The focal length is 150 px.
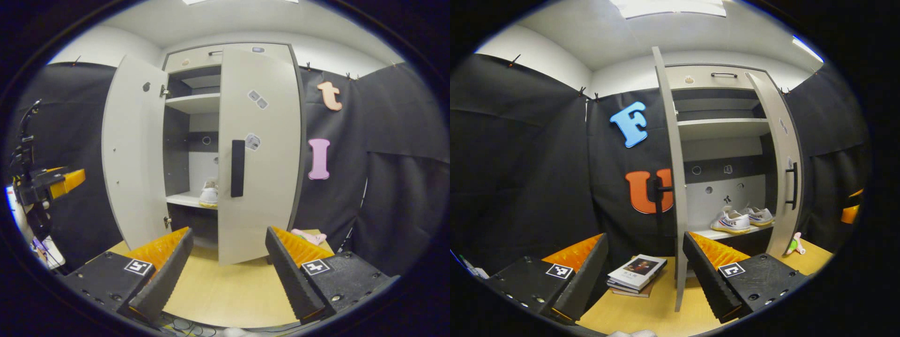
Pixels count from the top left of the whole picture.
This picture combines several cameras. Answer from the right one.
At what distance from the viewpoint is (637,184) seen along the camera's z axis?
38.44 inches

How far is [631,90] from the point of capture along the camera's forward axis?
3.430ft

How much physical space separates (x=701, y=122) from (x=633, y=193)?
71.7 centimetres

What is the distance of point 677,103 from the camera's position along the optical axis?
61.3 cm

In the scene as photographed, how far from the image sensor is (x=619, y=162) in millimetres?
984

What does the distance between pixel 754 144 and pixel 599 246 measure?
0.871 metres

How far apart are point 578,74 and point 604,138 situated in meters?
1.136

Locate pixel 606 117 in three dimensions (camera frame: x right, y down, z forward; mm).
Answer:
(-514, -451, 999)

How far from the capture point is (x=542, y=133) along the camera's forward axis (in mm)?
564

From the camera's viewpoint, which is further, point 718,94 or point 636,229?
point 636,229

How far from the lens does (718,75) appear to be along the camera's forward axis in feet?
1.555

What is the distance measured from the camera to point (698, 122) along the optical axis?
476 millimetres

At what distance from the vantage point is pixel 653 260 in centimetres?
67.2

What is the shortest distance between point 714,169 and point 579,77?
5.817 feet

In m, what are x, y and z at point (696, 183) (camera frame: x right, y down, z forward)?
(0.109, 0.083, 0.747)
